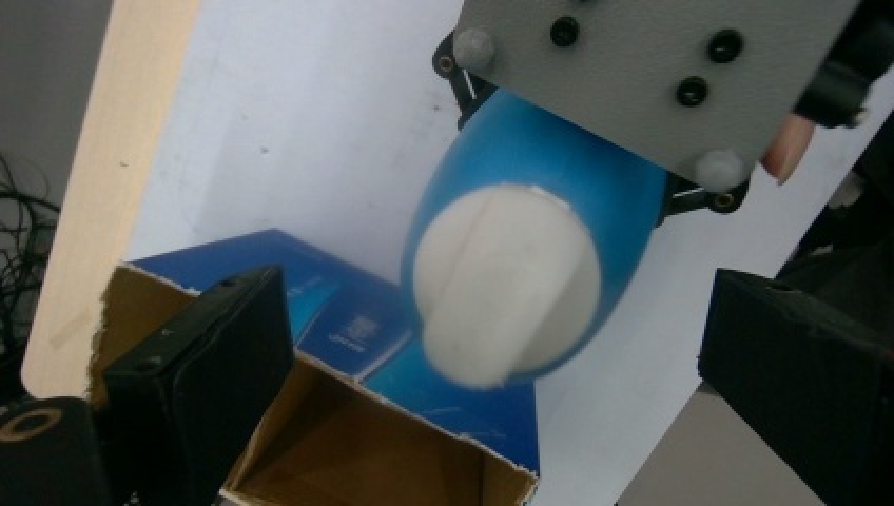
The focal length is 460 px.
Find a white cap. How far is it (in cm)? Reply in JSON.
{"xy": [507, 275], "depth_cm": 8.2}
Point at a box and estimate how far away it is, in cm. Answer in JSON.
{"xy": [376, 437], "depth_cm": 34.5}
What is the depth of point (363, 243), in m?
0.39
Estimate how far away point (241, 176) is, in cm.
39.2
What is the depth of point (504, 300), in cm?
8.2
